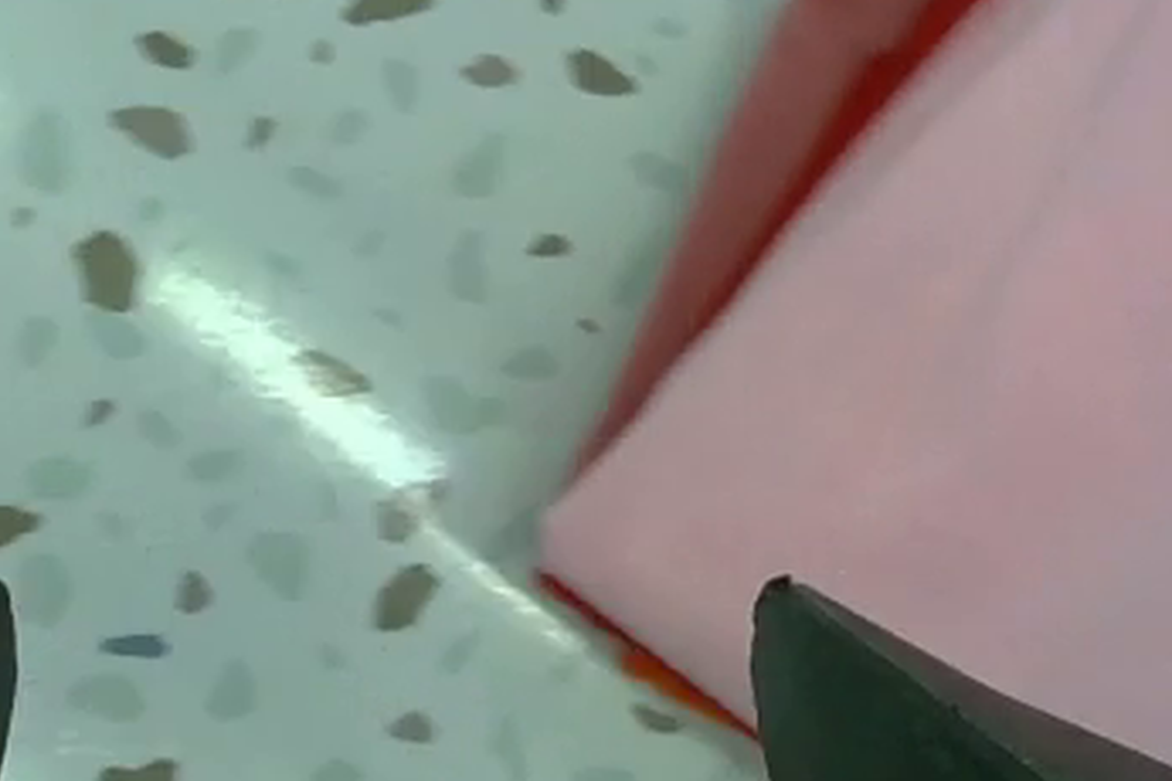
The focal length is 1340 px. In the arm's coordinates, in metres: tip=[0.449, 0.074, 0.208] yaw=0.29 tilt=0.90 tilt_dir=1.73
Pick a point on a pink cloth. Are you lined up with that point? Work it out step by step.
Pink cloth: pixel (1078, 388)
Where the gripper would land if lowered vertically: (258, 539)
Offset right in the picture ≈ 0.172 m
Offset up in the picture ≈ 0.036 m
Picture right, in the arm's axes = (cos(yaw), sin(yaw)) = (cos(0.29), sin(0.29)) = (0.958, 0.286)
Picture up, in the arm's axes = (-sin(yaw), cos(yaw)) = (-0.286, 0.958)
Move = offset right × picture right + offset up × picture up = 0.172 × (0.958, 0.286) + 0.036 × (-0.286, 0.958) = (0.154, 0.084) m
Target = tip + move = (0.449, 0.074) + (0.154, 0.084) = (0.603, 0.158) m
Length of the move = √(0.154² + 0.084²) = 0.175 m
Lined up (within 0.02 m)? 0.175 ≥ 0.02, so no
